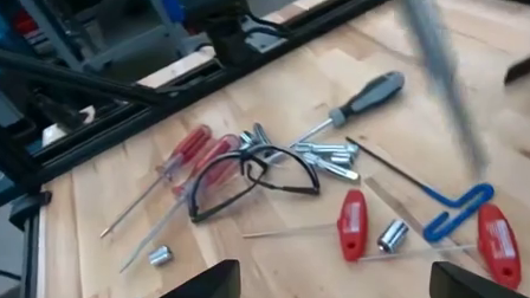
To have my jaws aim straight at the grey-handled screwdriver @ (370, 97), which way in my camera view: up or down?
a) up
b) down
a
Figure out whether the grey-handled screwdriver @ (370, 97) lies left or right of the hand.
a) left
b) right
b
Advance the TCP 50 cm along its approach direction: would it remain short of the grey-handled screwdriver @ (370, 97)?
a) No
b) Yes
a
